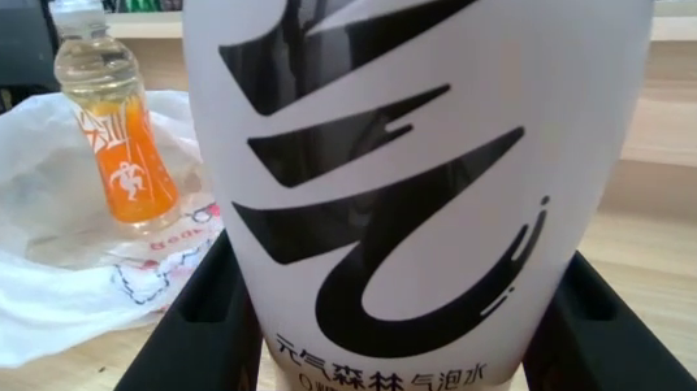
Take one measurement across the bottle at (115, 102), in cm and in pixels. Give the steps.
Actual size ≈ 6.3 cm
Endpoints: (77, 118), (143, 92)
Size in pixels = √((143 − 77)² + (118 − 92)²) = 71 px
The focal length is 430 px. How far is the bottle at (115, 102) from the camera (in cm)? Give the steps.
Depth = focal length × actual size / size in pixels = 430 × 6.3 / 71 = 38.2 cm
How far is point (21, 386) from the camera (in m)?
0.302
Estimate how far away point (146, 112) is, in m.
0.432
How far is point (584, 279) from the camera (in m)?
0.089
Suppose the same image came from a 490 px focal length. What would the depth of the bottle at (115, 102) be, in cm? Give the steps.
Depth = focal length × actual size / size in pixels = 490 × 6.3 / 71 = 43.5 cm
